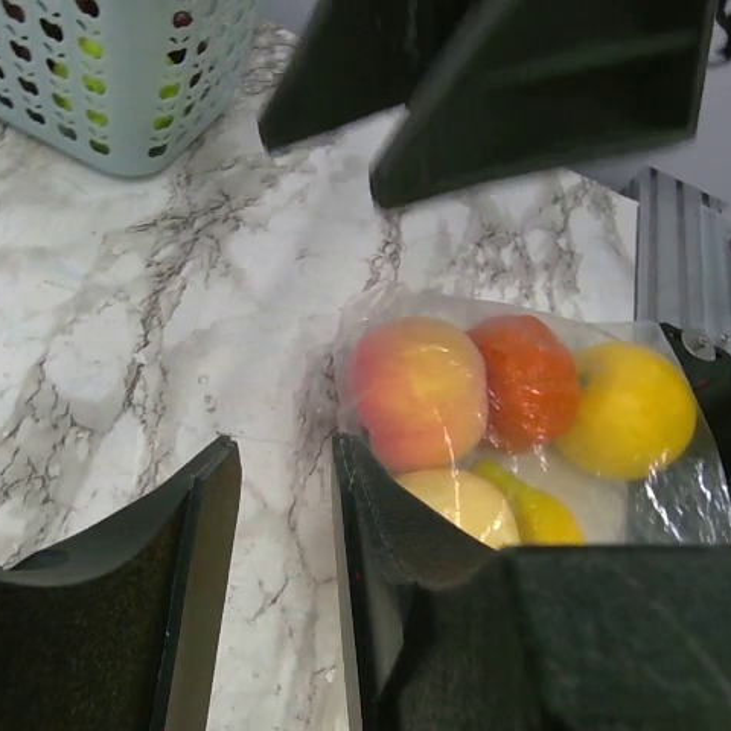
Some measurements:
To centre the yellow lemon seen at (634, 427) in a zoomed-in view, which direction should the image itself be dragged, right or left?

left

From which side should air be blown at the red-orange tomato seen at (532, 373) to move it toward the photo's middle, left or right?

right

